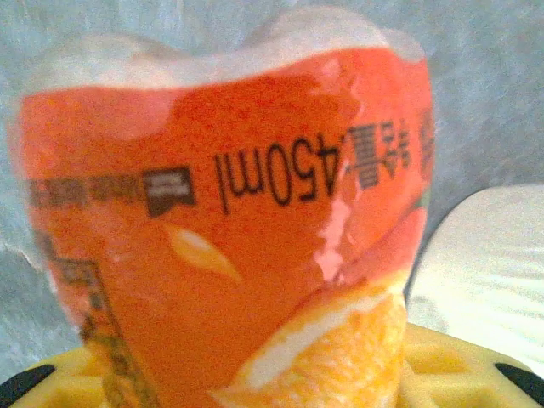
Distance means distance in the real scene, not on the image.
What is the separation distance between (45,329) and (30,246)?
36 millimetres

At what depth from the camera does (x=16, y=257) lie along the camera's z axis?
5.27 inches

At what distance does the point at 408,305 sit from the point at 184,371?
0.226 metres

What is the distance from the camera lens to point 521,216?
205 mm

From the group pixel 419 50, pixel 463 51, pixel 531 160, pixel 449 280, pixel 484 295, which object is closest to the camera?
pixel 484 295

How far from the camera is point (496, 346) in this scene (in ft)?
0.586

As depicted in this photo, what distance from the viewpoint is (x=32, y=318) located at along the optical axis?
0.137m

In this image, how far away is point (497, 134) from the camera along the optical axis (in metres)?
0.277

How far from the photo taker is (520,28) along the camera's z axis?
0.286m

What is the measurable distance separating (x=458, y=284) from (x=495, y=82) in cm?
18.0

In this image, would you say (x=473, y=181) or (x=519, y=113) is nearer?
(x=473, y=181)

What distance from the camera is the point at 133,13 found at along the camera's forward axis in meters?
0.151

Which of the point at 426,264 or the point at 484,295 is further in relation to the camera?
the point at 426,264

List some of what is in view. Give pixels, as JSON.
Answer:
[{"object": "orange-labelled bottle", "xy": [229, 221]}]

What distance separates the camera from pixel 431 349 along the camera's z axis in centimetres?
6.9

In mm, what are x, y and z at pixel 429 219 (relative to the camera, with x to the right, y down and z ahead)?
(118, 11, 242)

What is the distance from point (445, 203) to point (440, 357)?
0.685 feet

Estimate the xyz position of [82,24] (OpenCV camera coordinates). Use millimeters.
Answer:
(-80, -77, 142)
